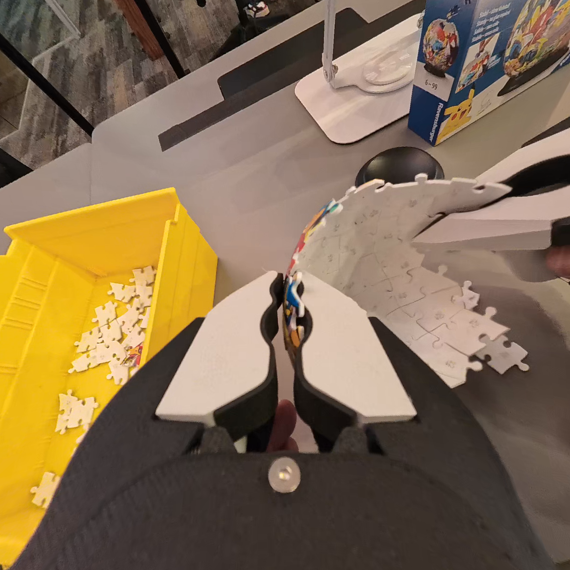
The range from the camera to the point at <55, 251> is 31.4 cm.
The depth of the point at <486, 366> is 20.5 cm.
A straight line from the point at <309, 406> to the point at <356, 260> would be 13.4 cm long.
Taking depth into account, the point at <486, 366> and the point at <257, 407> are 21.9 cm apart.
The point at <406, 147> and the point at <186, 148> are 32.8 cm apart.
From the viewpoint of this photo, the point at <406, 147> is 29.4 cm away.
